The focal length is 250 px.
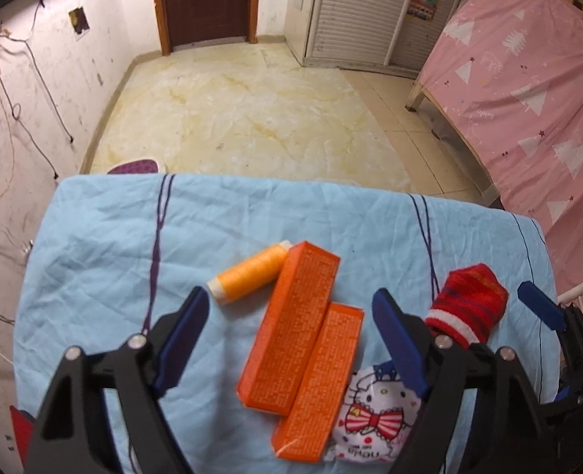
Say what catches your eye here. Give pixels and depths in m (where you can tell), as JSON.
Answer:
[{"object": "orange thread spool", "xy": [248, 272]}, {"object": "tiled floor", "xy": [246, 109], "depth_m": 1.344}, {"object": "red knit sock", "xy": [468, 302], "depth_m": 0.131}, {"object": "Hello Kitty packet", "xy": [371, 415], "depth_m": 0.098}, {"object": "pink cover", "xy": [536, 109]}, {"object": "light blue cloth", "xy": [97, 234], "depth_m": 0.147}]

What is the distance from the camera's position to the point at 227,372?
0.127 metres

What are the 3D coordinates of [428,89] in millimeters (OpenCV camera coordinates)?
(939, -999, 1286)

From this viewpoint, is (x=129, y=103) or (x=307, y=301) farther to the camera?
(x=129, y=103)

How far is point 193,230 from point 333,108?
1547mm

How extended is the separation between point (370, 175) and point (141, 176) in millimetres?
1199

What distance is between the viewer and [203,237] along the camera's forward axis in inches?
6.32

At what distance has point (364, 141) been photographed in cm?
132.4

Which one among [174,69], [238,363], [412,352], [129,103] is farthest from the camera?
[174,69]

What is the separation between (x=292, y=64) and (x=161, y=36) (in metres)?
1.266

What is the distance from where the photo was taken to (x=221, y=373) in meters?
0.127

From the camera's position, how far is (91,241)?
0.144 m

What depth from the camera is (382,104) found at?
1.537 m

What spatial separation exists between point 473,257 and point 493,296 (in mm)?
59

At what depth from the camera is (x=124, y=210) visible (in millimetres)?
160

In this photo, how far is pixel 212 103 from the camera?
1.346 metres

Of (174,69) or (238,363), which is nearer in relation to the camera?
(238,363)

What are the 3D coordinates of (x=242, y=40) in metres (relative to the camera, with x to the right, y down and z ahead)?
(-0.465, -1.860, 1.784)
